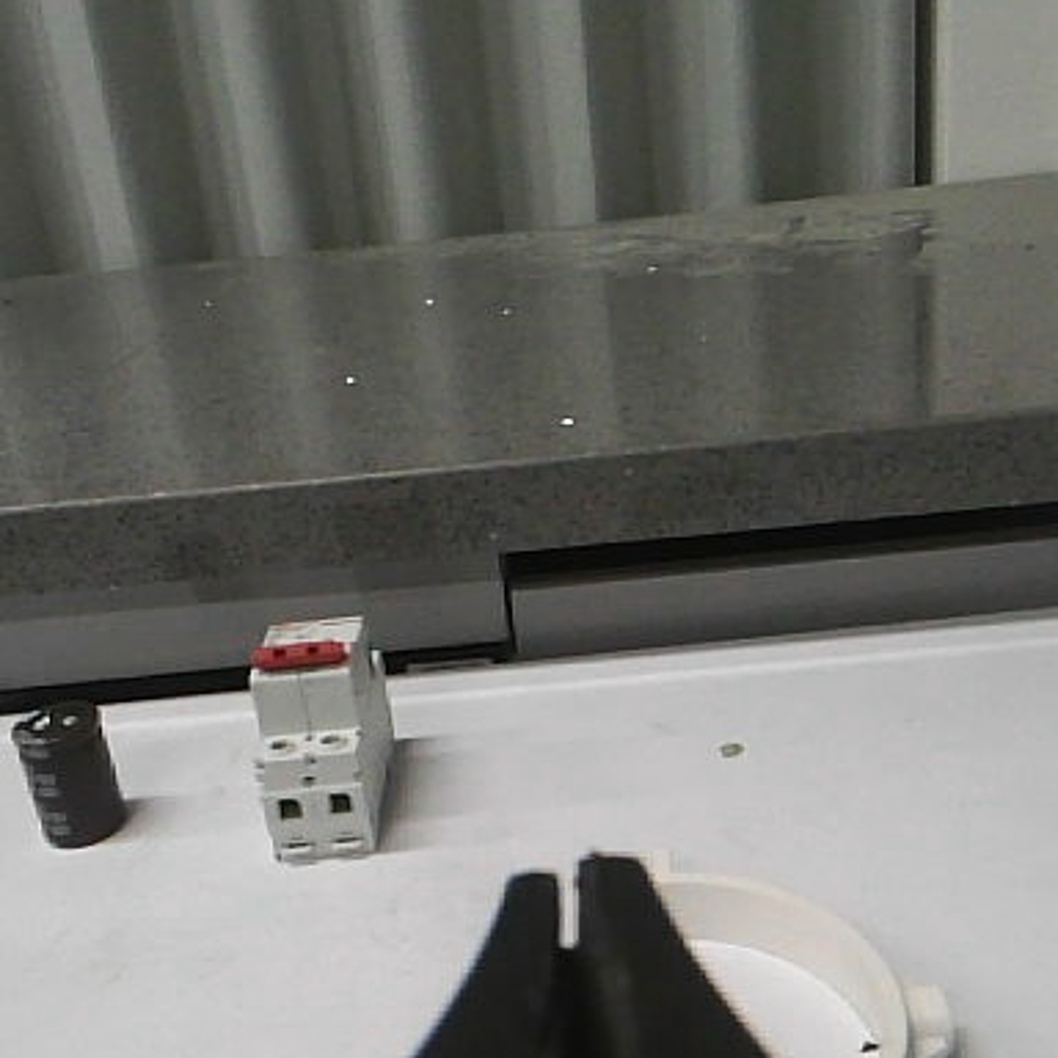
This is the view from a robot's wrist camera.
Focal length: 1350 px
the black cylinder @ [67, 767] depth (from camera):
19.2 in
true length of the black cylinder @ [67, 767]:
2.1 in
